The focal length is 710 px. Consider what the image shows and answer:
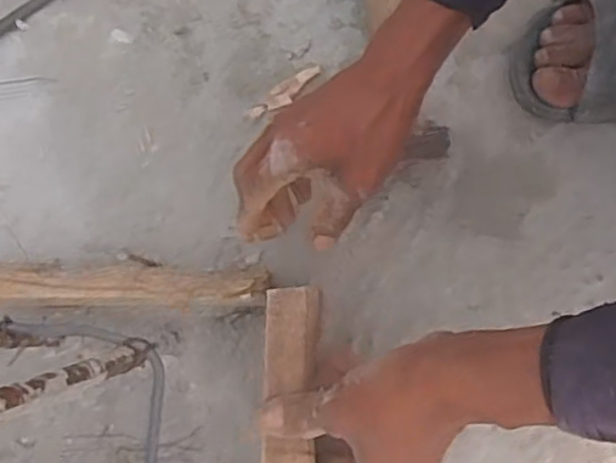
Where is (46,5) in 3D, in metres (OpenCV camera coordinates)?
(-0.212, -0.183, 0.570)

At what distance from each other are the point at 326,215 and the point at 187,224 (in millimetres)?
133

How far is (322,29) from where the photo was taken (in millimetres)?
581

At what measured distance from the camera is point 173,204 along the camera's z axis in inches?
21.75

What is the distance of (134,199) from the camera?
0.555m

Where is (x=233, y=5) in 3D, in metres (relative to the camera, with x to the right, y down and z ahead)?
(-0.062, -0.190, 0.586)

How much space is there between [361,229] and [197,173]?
0.135 m

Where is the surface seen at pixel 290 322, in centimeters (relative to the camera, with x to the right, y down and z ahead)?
(-1.1, 5.8, 46.9)

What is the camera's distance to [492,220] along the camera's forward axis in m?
0.555

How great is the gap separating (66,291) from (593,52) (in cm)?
42.6

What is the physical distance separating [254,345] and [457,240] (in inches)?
6.83

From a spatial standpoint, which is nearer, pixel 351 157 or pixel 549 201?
pixel 351 157

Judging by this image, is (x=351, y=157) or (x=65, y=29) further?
(x=65, y=29)

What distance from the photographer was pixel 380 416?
382mm

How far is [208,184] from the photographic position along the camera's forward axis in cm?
55.3

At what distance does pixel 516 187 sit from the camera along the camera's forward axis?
560 mm

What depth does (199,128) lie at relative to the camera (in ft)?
1.857

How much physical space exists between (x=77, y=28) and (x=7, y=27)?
0.176 feet

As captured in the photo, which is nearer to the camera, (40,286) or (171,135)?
(40,286)

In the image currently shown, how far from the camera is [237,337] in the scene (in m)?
0.529

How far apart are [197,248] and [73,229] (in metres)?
0.096
